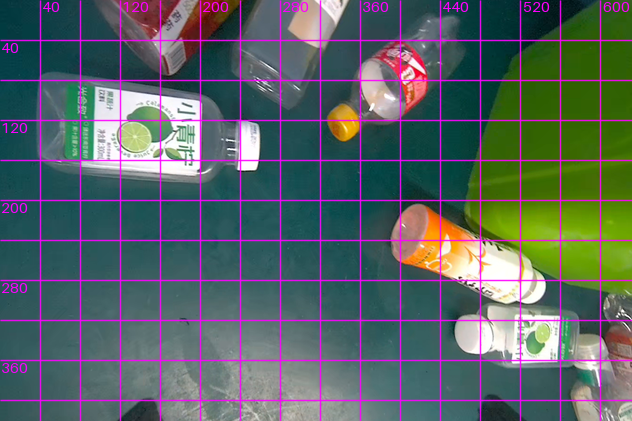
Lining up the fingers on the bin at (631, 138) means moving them 23.0 centimeters right and 3.8 centimeters up.
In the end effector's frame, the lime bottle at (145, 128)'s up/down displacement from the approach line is 4.1 centimeters up.
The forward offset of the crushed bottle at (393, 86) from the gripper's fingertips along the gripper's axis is 25.4 centimeters.
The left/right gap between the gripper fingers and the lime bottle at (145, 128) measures 12.9 centimeters left.
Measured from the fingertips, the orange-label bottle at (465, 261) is 26.6 centimeters away.
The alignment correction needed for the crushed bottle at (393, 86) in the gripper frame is 7.4 centimeters right and 6.3 centimeters up.
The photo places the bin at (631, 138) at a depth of 23.0 centimeters.
